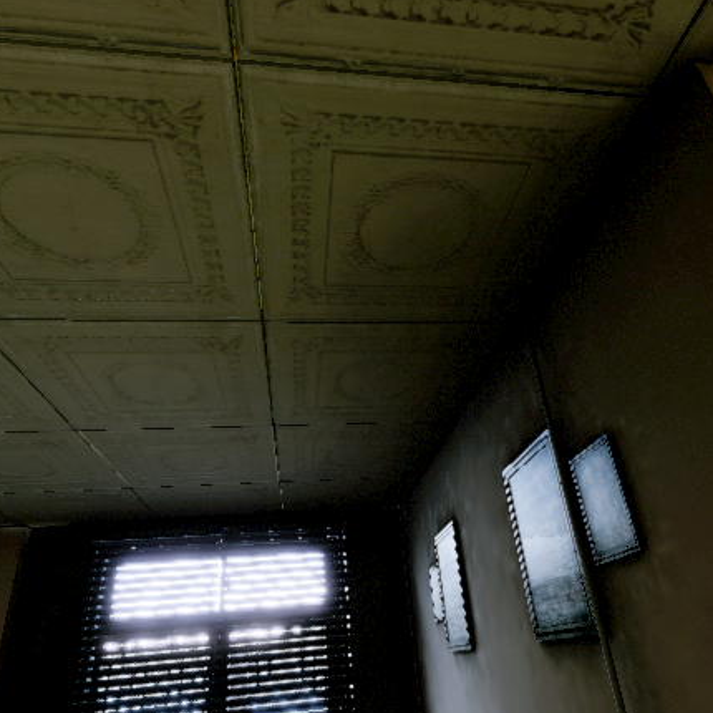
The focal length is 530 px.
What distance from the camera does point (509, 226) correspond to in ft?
5.59

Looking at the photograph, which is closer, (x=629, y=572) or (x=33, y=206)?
(x=629, y=572)

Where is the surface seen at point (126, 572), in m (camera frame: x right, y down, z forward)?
(-1.78, 1.70, 4.14)

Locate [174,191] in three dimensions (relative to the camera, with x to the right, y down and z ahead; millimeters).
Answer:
(-495, -448, 1525)

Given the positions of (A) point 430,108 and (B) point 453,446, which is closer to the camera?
(A) point 430,108

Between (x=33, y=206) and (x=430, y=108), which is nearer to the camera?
(x=430, y=108)

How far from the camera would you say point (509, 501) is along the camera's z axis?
7.27 ft

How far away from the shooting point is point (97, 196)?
1528mm

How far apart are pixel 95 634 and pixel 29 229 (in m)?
3.46

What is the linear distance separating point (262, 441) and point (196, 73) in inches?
86.0

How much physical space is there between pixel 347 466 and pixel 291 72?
2721 mm

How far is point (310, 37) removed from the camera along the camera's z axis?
3.91 ft

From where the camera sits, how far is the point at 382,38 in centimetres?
120

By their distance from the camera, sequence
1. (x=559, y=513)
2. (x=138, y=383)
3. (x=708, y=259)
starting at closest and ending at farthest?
(x=708, y=259) < (x=559, y=513) < (x=138, y=383)

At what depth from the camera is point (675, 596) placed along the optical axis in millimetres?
1244

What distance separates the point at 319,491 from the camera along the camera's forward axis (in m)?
4.04

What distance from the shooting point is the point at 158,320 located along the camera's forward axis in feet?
6.69

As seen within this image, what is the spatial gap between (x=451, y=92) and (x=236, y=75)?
0.51 metres

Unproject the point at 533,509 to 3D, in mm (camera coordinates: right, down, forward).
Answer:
(694, 603, 2005)

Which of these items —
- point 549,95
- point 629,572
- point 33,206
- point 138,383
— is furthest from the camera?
point 138,383

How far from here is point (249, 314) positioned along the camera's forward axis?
2030 mm

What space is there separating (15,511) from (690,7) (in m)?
4.62

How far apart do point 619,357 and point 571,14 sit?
86 cm
